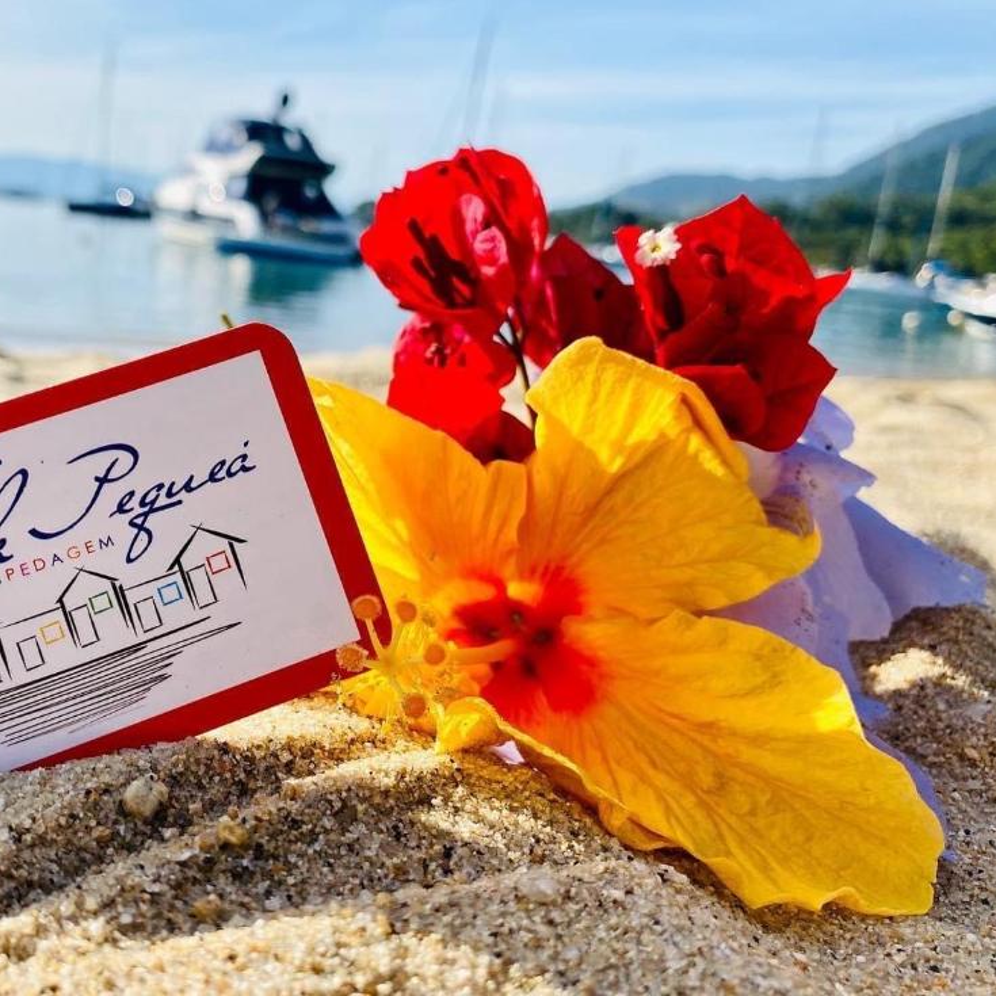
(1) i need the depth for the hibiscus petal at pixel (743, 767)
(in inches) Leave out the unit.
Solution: 8
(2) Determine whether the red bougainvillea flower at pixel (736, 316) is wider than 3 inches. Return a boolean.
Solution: False
